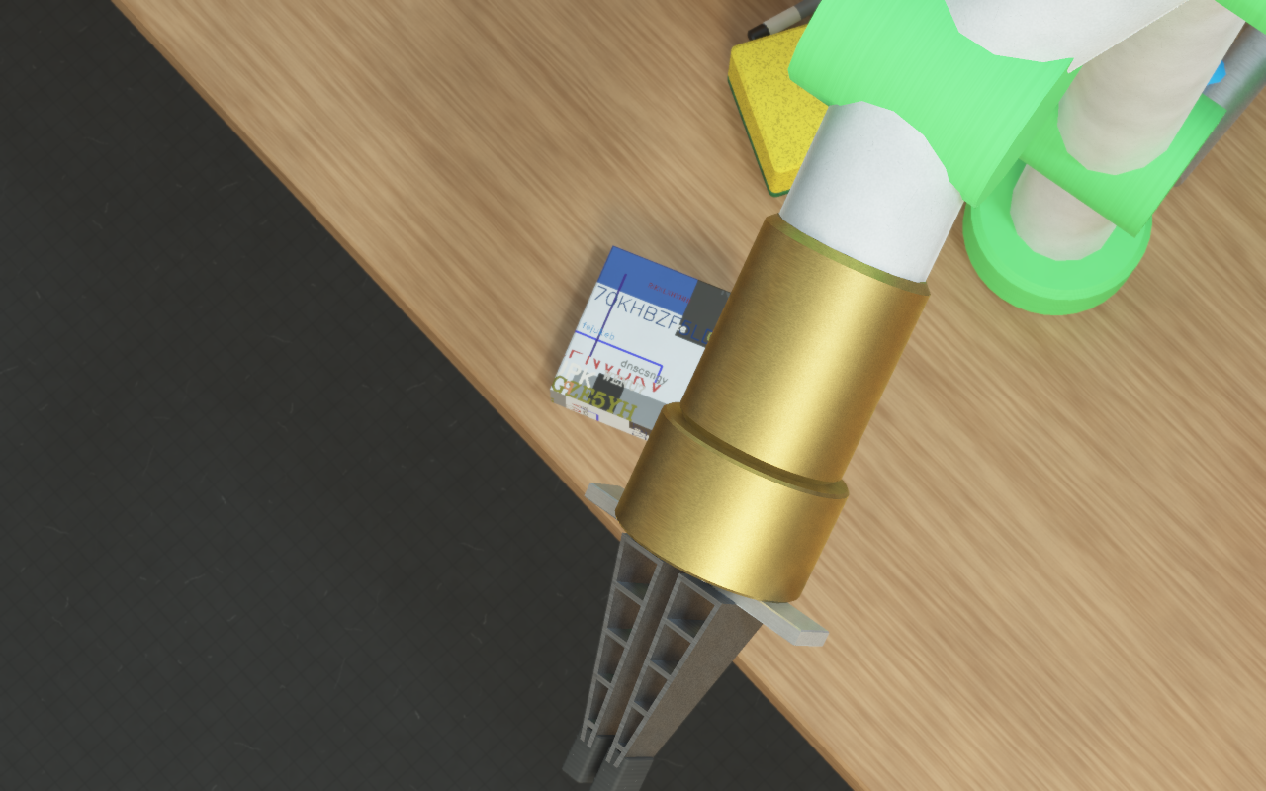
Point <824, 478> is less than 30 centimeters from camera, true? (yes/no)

No.

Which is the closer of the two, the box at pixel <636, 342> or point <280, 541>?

The box at pixel <636, 342>.

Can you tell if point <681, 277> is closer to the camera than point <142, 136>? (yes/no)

Yes.

